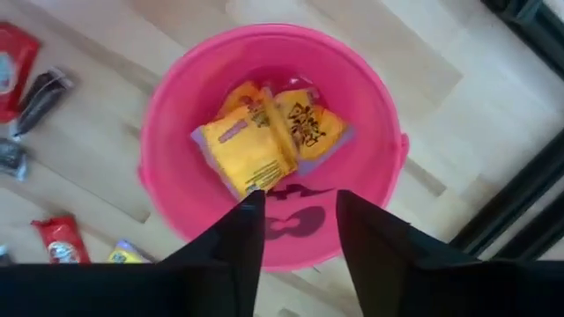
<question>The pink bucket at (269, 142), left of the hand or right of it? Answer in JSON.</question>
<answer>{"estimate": "left"}</answer>
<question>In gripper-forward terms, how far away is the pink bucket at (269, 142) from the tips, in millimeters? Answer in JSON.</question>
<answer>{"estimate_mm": 110}</answer>
